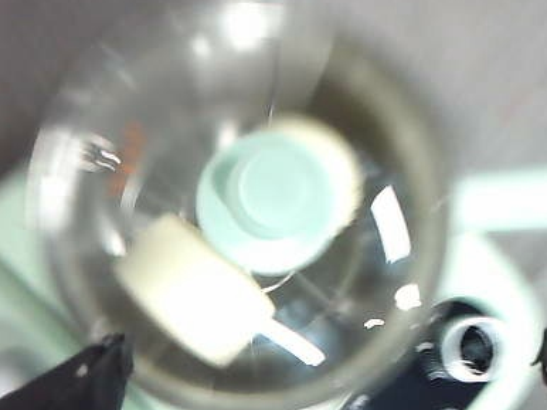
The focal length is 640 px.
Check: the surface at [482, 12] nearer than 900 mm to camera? yes
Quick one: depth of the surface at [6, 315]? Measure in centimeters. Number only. 27.7
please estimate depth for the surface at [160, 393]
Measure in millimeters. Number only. 234
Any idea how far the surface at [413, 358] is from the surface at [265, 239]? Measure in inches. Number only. 6.0
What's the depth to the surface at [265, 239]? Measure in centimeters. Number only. 20.9
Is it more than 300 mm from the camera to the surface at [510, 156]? yes
